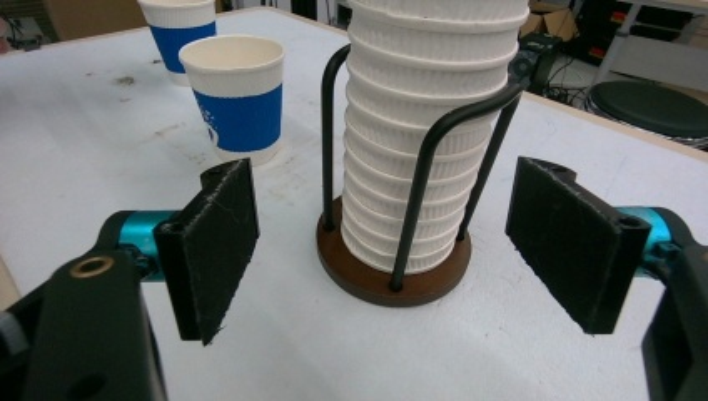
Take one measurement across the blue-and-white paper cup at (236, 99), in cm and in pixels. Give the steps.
Physical size ≈ 6.4 cm
Edge pixels: (196, 98), (281, 101)
Apparent size = √((281 - 196)² + (101 - 98)²) = 85 px
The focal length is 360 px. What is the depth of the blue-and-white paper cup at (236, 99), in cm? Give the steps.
Depth = focal length × physical size / apparent size = 360 × 6.4 / 85 = 27.1 cm
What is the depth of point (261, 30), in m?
0.61
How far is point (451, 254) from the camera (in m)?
0.24
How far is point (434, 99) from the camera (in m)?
0.15
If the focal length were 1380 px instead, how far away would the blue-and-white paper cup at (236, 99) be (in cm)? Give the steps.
Depth = focal length × physical size / apparent size = 1380 × 6.4 / 85 = 103.9 cm
